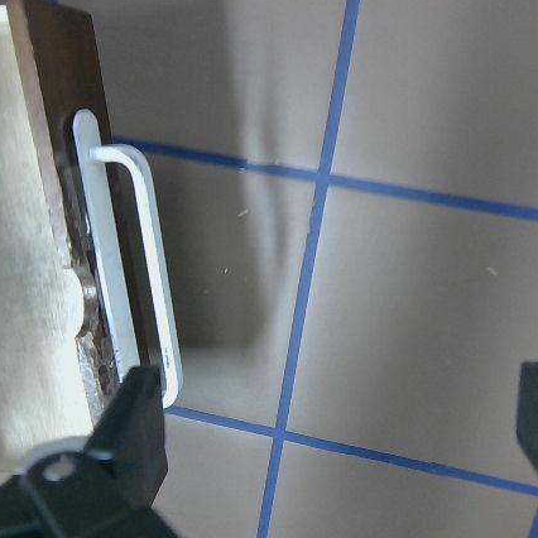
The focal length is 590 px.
Input: For the fingers to point straight at the handle seen at <94, 153>, how much horizontal and vertical travel is needed?
Output: 5.0 inches left; 1.8 inches up
Input: Tell me the distance from the camera to the handle seen at <94, 153>.
Output: 12.8 inches
